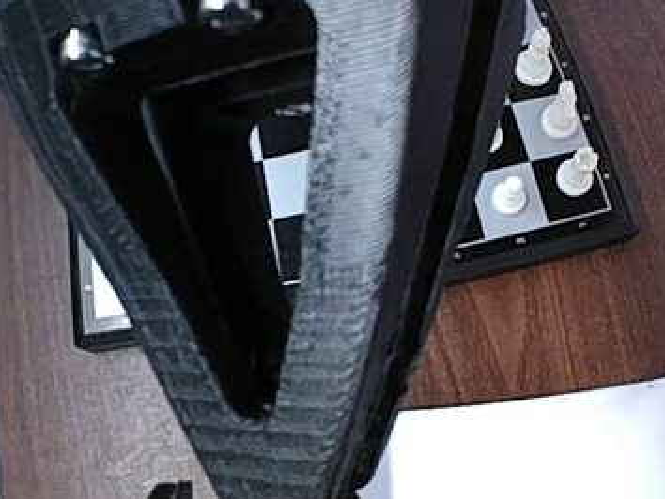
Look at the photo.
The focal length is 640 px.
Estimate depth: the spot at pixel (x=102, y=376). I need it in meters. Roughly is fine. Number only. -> 0.31
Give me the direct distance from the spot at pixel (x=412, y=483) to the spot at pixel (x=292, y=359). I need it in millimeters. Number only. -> 230
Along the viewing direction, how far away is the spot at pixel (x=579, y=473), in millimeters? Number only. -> 269
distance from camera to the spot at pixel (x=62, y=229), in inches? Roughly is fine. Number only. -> 13
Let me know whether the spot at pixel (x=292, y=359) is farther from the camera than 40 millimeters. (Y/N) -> Y.
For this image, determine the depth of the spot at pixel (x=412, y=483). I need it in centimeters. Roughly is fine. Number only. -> 28
